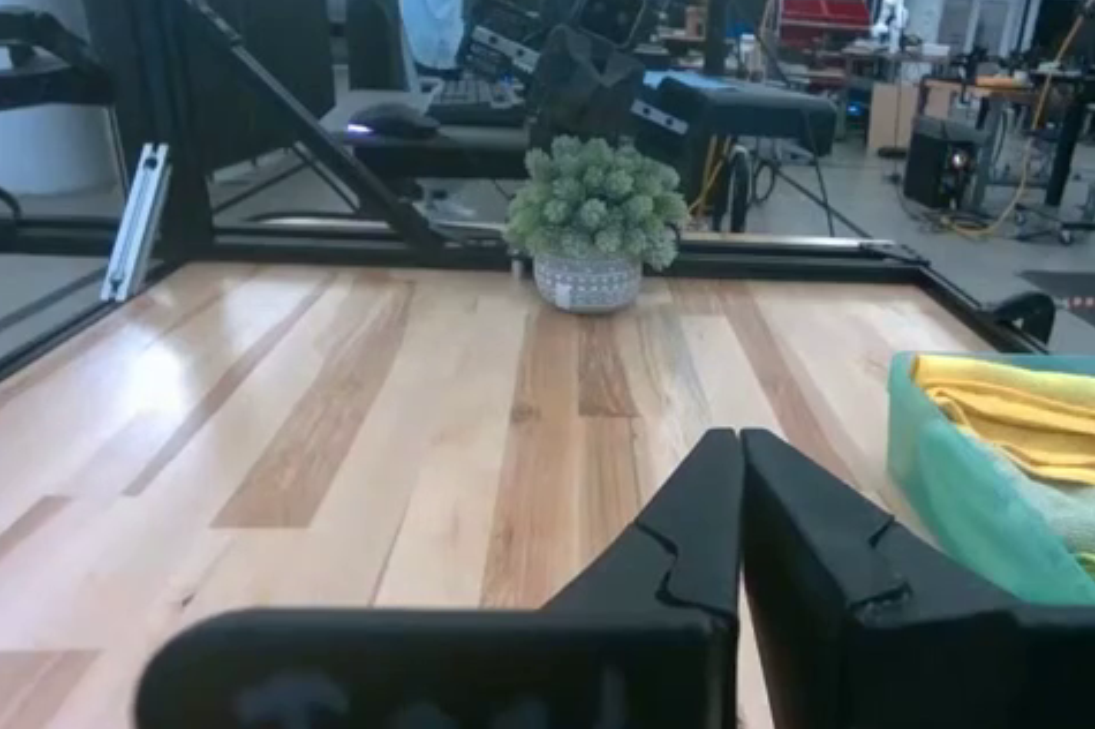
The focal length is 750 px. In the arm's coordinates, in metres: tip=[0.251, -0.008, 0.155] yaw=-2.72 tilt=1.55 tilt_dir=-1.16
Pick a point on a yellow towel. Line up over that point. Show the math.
Yellow towel: pixel (1068, 425)
Going straight down, the gripper lands: below the image
Offset right in the image ≈ 0.223 m
Offset up in the image ≈ 0.257 m
Image right, in the arm's axes = (cos(yaw), sin(yaw)) = (cos(-2.72), sin(-2.72)) = (-0.912, -0.409)
Image up, in the arm's axes = (-sin(yaw), cos(yaw)) = (0.409, -0.912)
Move = offset right × image right + offset up × image up = 0.223 × (-0.912, -0.409) + 0.257 × (0.409, -0.912) = (-0.098, -0.326) m
Target = tip + move = (0.251, -0.008) + (-0.098, -0.326) = (0.153, -0.334) m
Length of the move = √((-0.098)² + (-0.326)²) = 0.340 m
Lined up before moving (within 0.02 m)? 0.340 ≥ 0.02, so no
